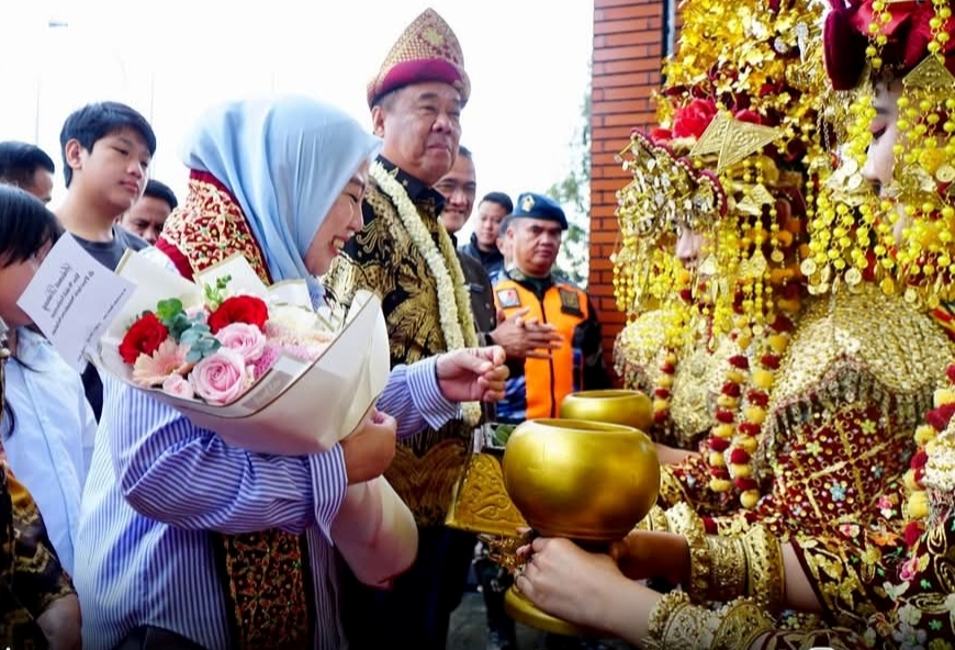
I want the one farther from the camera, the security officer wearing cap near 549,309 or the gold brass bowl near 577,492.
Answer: The security officer wearing cap
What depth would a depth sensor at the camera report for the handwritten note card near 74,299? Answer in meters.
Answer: 1.34 meters
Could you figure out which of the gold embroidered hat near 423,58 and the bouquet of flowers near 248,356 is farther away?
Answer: The gold embroidered hat
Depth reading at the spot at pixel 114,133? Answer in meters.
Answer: 3.07 meters
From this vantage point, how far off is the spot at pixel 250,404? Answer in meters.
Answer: 1.30 meters
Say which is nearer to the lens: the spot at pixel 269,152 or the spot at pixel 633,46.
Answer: The spot at pixel 269,152
